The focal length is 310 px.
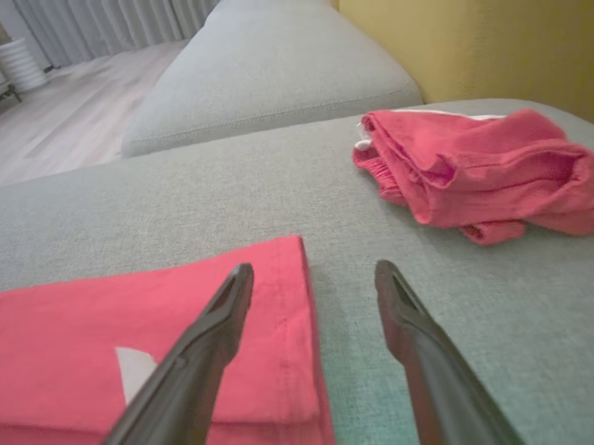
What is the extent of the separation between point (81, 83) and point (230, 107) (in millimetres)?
2704

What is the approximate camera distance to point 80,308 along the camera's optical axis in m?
0.178

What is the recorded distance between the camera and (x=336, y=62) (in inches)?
22.88

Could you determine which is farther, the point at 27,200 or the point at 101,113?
the point at 101,113

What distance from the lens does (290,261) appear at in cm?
16.2

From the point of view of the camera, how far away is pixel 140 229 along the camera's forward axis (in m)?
0.242

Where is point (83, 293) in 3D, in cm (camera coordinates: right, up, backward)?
(-13.1, -4.3, -18.6)

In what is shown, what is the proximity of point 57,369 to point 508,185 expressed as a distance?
263 millimetres

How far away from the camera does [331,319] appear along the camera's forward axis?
16.1 cm

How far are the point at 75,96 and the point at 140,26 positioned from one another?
1402 millimetres

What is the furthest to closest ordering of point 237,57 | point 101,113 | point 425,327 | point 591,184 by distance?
1. point 101,113
2. point 237,57
3. point 591,184
4. point 425,327

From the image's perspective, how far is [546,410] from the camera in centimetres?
11.7

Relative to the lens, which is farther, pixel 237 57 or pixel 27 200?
pixel 237 57

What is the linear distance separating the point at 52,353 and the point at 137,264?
7.0 cm

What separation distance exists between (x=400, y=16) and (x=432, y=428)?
747 millimetres

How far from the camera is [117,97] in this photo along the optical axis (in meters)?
2.015

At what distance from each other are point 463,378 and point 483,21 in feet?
1.678

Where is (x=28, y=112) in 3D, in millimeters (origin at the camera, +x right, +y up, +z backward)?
(-1847, 759, -2152)

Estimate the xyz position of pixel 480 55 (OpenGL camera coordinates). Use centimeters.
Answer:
(26.2, 23.9, -43.5)

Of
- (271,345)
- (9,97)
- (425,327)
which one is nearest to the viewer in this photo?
(425,327)

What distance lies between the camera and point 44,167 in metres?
1.371

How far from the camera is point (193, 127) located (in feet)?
1.714

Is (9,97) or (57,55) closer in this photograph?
(9,97)
